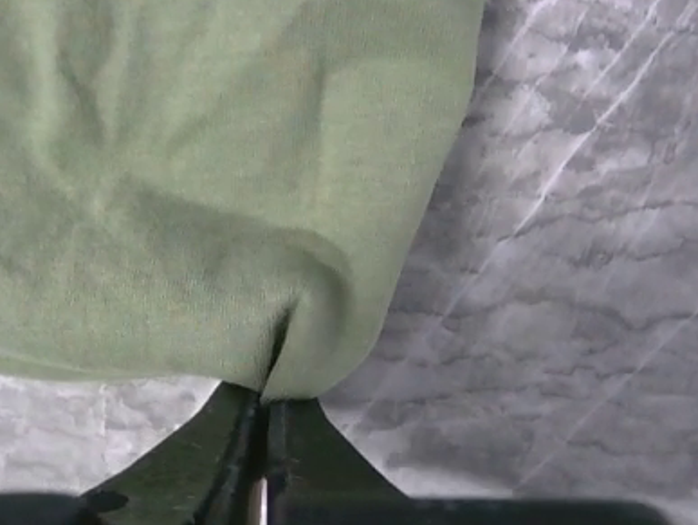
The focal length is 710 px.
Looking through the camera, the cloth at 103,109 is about 14 centimetres away.
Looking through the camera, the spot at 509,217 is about 13 centimetres away.
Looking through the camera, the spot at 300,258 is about 13 centimetres away.
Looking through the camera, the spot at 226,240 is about 14 centimetres away.
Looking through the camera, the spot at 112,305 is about 14 centimetres away.
